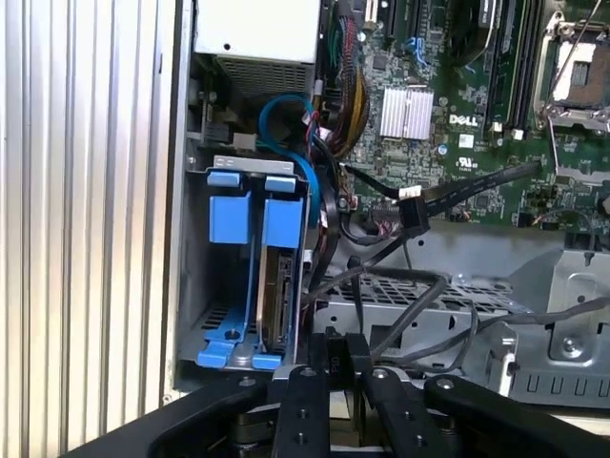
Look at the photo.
1. Find the real distance, not the image one, between the disk at 274,291 and the board at 457,95. Round it.
My estimate is 25 cm.
2. How far does pixel 191,301 lie from the point of view of this shot? Round it.
That's 25 cm.
3. Depth of the board at 457,95 from the viewer? Round it.
Estimated at 33 cm.
4. What is the depth value of the cage at 250,165? Round it.
It's 21 cm away.
5. Report the depth value at the disk at 274,291. Round it.
About 22 cm from the camera.
6. Length of the straight line joining the cage at 250,165 and pixel 254,35? Round it.
Close to 7 cm.
